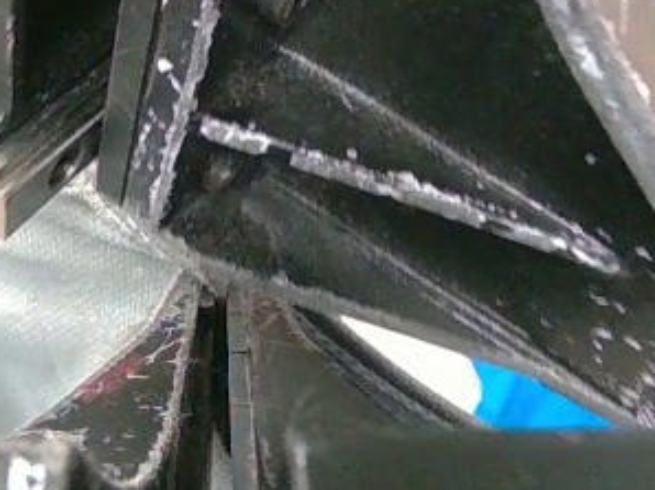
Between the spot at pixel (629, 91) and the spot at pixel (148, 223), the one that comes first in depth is the spot at pixel (629, 91).
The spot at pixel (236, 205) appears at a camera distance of eleven centimetres.
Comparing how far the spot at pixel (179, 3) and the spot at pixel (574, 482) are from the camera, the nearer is the spot at pixel (574, 482).
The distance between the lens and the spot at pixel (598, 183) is nine centimetres.
